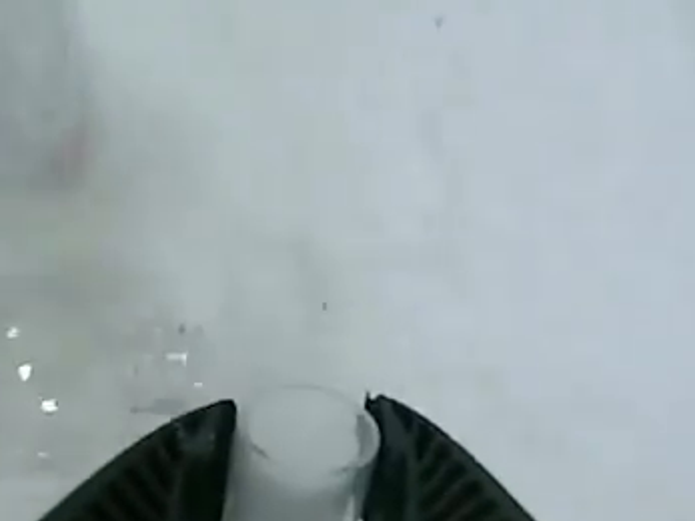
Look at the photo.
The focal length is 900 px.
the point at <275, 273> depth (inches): 7.3
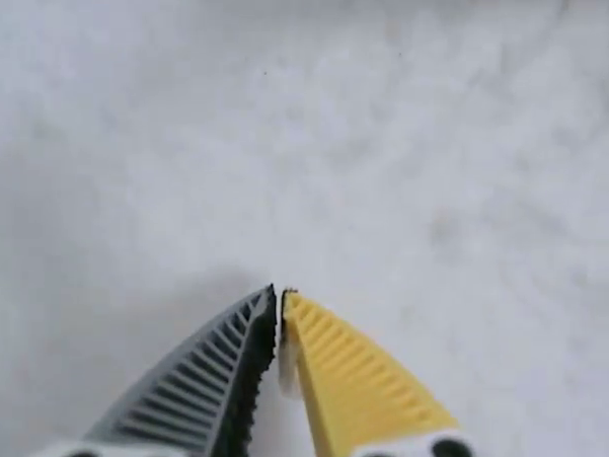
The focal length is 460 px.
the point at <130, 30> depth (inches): 6.6
